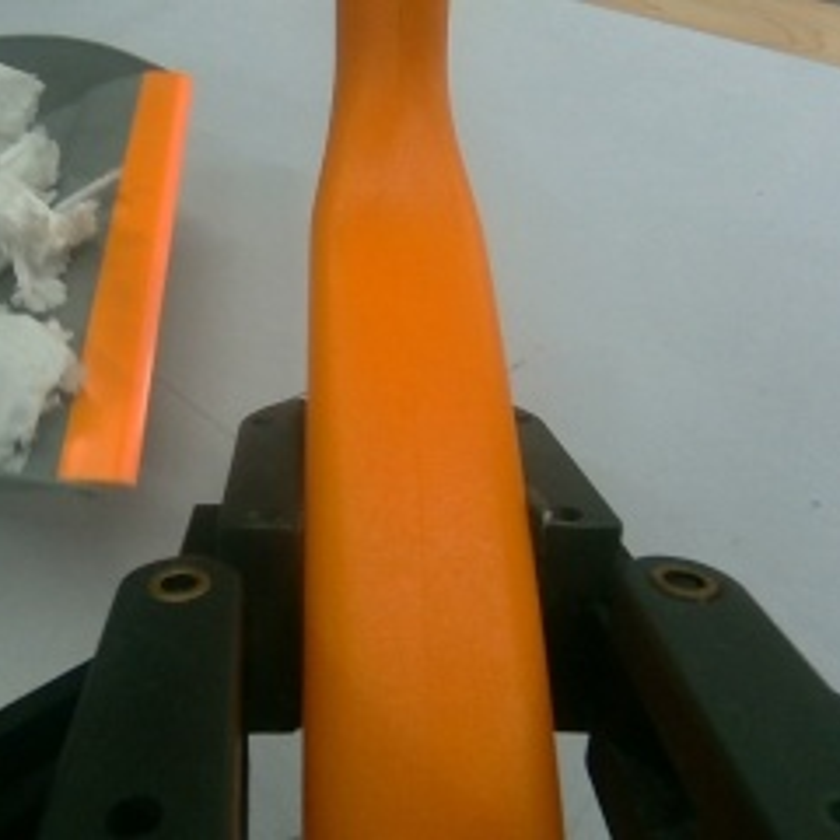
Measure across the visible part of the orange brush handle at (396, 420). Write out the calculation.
True size ~ 2.2 cm
Edges: (309, 420), (512, 420)
Size in the image = 512 - 309 = 203 px
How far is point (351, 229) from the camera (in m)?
0.096
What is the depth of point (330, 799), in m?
0.066
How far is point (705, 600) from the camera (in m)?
0.069
